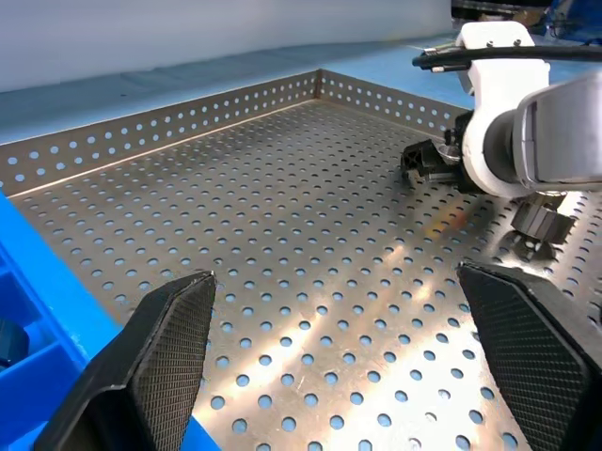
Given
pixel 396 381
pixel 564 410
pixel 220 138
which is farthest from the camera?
pixel 220 138

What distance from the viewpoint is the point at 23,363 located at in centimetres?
13.6

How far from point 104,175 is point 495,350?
351 millimetres

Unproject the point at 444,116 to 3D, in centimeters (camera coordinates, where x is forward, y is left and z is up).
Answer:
(43.5, -16.9, 13.3)

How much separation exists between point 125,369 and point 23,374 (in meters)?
0.112

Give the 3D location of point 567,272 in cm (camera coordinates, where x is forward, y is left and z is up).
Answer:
(27.7, -20.1, -3.3)

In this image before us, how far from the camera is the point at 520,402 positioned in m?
0.075

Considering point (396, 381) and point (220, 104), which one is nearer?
point (396, 381)

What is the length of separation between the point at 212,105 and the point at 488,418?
1.248 feet

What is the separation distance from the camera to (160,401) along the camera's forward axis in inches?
2.66

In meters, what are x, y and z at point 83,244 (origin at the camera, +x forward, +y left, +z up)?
(0.266, 0.158, -0.012)

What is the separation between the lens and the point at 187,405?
8.0cm

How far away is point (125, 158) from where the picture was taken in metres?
0.364

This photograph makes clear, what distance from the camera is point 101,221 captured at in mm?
289

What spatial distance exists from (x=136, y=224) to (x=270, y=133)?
20.4cm

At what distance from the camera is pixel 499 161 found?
0.254 metres

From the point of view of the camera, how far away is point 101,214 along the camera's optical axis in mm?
298

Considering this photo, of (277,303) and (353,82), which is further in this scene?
(353,82)

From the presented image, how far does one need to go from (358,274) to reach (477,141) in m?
0.127

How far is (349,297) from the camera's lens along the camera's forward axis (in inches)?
9.55

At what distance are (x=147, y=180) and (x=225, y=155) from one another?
0.285 ft

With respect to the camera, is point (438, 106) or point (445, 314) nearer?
point (445, 314)

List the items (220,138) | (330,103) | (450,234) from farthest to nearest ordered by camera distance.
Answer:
(330,103) → (220,138) → (450,234)
